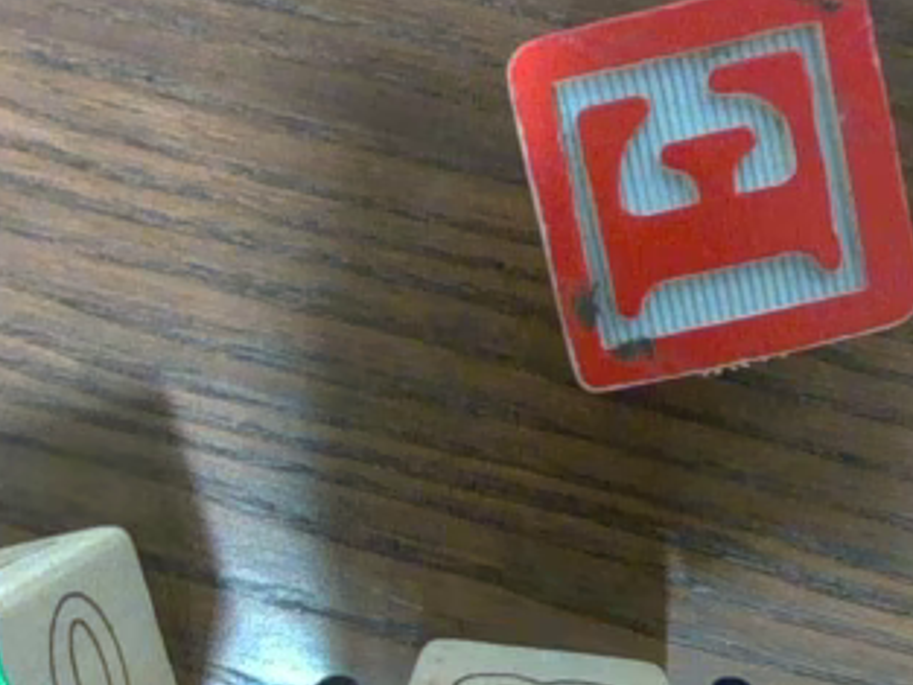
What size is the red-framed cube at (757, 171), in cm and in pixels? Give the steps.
Physical size ≈ 3.0 cm
Edge pixels: (541, 220), (894, 140)
Apparent size = √((894 − 541)² + (220 − 140)²) = 362 px
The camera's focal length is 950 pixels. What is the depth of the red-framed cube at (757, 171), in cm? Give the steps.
Distance = focal length × physical size ÷ apparent size = 950 × 3.0 ÷ 362 = 7.9 cm
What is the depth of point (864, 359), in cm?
11.0
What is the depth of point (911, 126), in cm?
10.7
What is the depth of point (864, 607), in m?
0.113
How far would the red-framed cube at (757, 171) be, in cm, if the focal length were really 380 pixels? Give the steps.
Distance = focal length × physical size ÷ apparent size = 380 × 3.0 ÷ 362 = 3.1 cm
